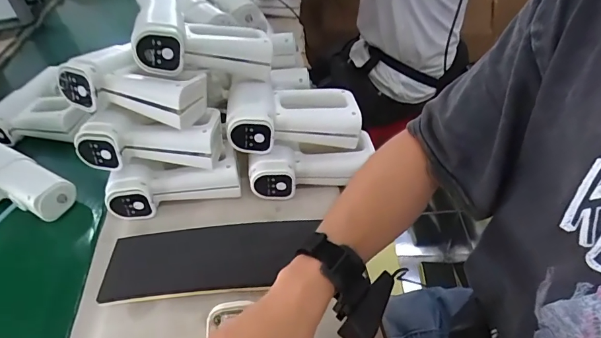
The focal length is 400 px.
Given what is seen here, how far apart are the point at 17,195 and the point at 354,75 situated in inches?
32.27

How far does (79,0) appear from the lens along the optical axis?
1.883 meters

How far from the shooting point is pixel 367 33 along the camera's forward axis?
3.335 feet

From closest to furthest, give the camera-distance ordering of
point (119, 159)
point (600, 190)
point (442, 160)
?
point (600, 190) → point (442, 160) → point (119, 159)

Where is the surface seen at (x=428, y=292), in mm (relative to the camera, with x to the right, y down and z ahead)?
(207, 199, 647)

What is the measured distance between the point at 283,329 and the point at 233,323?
4.2 centimetres

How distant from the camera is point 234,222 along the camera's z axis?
53.4cm

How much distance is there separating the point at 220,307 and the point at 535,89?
0.345 meters

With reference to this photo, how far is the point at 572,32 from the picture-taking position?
25.8cm

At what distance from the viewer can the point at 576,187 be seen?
272mm

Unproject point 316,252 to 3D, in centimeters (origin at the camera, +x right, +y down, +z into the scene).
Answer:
(1.4, 7.3, 35.2)

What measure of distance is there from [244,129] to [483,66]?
0.296 m

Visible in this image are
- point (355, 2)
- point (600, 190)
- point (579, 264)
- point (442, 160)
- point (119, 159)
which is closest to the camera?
point (600, 190)

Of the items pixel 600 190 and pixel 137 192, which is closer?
pixel 600 190

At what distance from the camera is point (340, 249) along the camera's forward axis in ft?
1.160

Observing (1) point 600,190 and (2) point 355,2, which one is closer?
(1) point 600,190

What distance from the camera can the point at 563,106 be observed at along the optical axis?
28.1cm

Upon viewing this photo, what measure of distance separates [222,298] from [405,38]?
0.762 m

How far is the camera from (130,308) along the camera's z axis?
1.523ft

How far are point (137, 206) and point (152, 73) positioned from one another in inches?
7.06

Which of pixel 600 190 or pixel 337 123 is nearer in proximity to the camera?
pixel 600 190

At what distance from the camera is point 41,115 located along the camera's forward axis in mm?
720

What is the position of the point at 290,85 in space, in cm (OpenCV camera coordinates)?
(-1.8, -14.9, 71.5)
